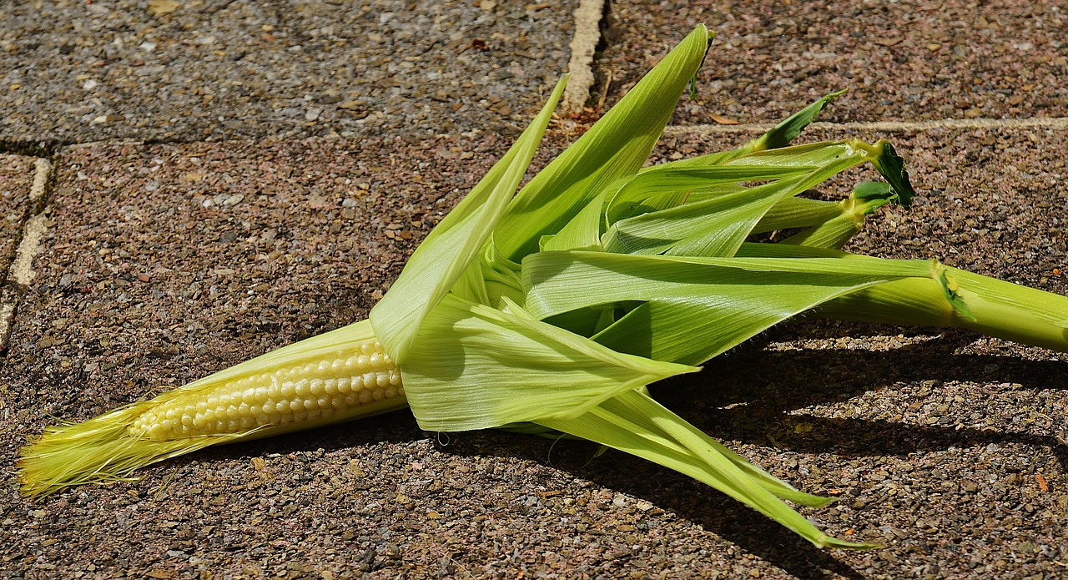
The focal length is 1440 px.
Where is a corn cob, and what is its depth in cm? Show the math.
Location: (224, 411)
Edges: (22, 471), (390, 362)
Apparent size = √((390 - 22)² + (471 - 362)²) = 384 px
Actual size ≈ 15.7 cm
Depth = focal length · actual size / apparent size = 1440 · 15.7 / 384 = 58.9 cm
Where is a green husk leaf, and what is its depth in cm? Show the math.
Location: (693, 296)
Edges: (526, 302), (930, 274)
Apparent size = √((930 - 526)² + (302 - 274)²) = 405 px
Actual size ≈ 15.3 cm
Depth = focal length · actual size / apparent size = 1440 · 15.3 / 405 = 54.4 cm
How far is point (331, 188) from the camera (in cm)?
72.7
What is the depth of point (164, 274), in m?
0.680
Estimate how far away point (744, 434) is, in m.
0.598
